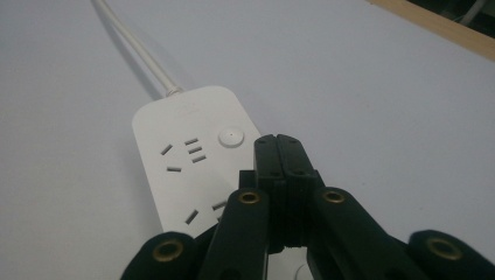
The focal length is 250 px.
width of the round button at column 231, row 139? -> 0.6 in.
